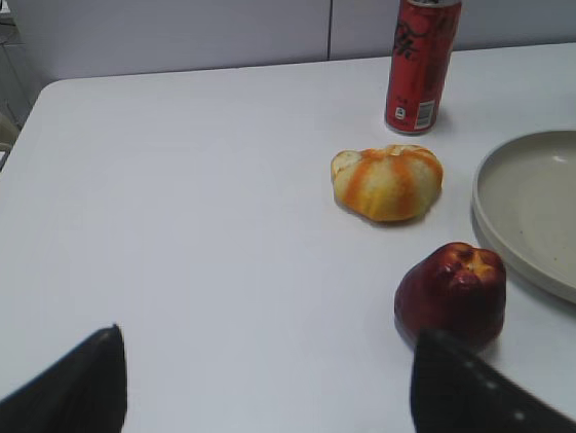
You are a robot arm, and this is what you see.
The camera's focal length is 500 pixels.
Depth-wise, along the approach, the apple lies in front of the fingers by nineteen centimetres.
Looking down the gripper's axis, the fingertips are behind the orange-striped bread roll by thirty-two centimetres.
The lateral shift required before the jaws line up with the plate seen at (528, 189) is twenty-five centimetres right.
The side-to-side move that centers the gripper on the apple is twelve centimetres right.
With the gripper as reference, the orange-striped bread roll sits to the right.
